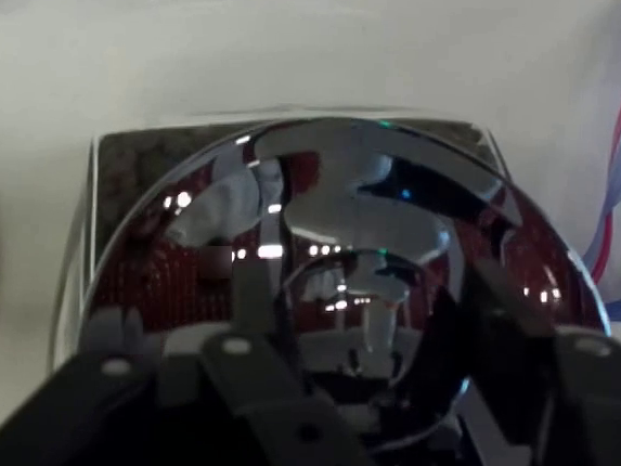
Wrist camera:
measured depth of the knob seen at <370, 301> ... 19.0 cm
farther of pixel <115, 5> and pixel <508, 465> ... Pixel <115, 5>
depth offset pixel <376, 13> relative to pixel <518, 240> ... 10.9 cm
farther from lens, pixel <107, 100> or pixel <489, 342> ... Pixel <107, 100>
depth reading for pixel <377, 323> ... 19.0 cm
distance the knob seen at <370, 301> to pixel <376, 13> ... 15.7 cm
